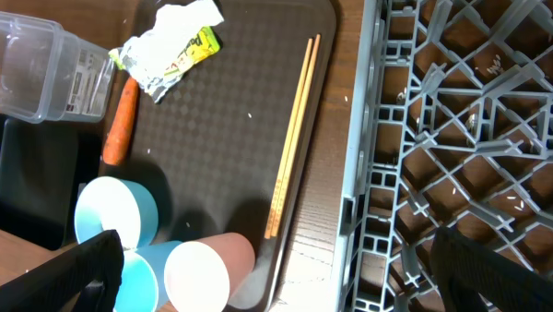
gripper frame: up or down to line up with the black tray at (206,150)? down
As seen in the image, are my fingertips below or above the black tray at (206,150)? below
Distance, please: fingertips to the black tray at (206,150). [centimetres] approximately 31.6 centimeters
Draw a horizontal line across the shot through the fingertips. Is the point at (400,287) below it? yes
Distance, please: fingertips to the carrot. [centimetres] approximately 40.1 centimeters
